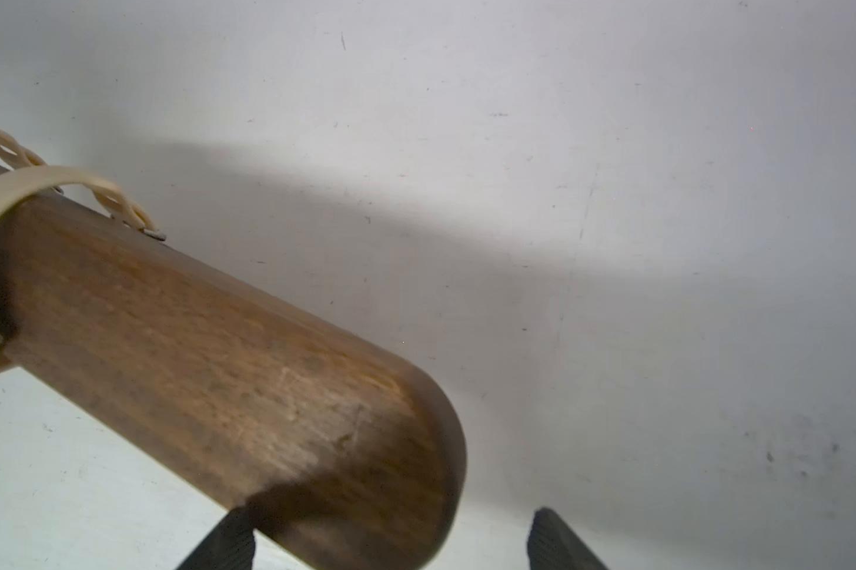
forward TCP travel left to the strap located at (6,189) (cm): 5.9
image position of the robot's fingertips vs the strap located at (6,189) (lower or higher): lower
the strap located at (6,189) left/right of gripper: left
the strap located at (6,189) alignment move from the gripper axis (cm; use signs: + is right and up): [-11.6, 6.4]
